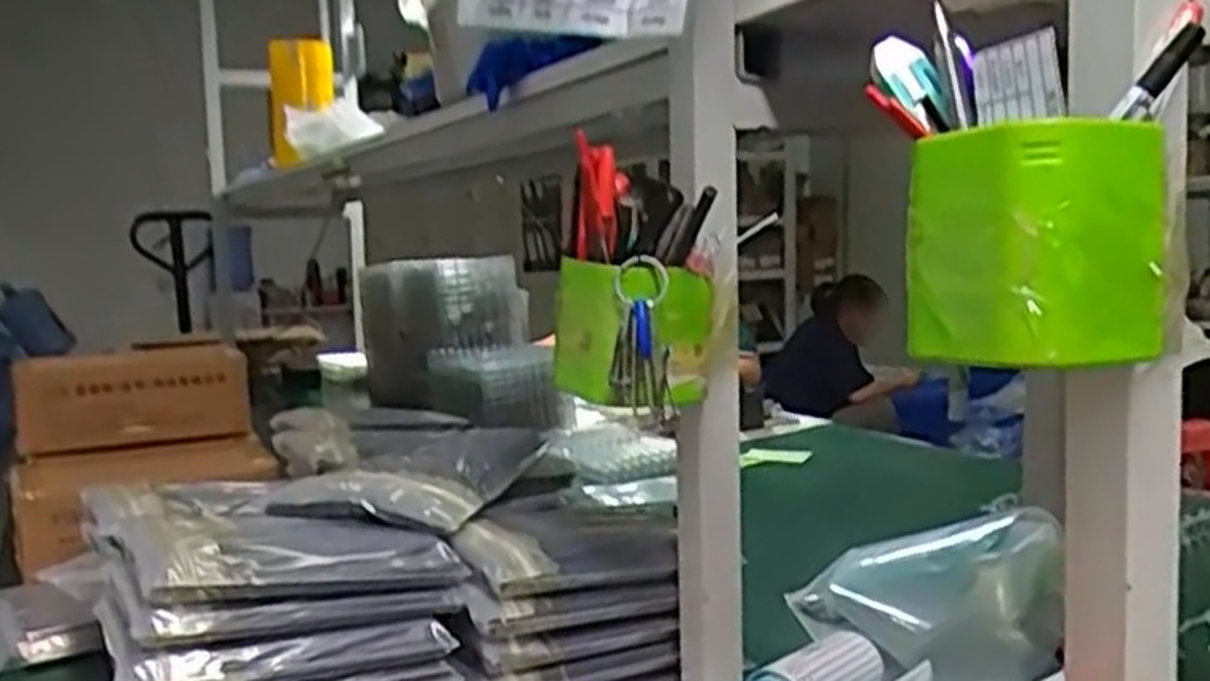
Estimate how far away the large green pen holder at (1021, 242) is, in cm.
38.5
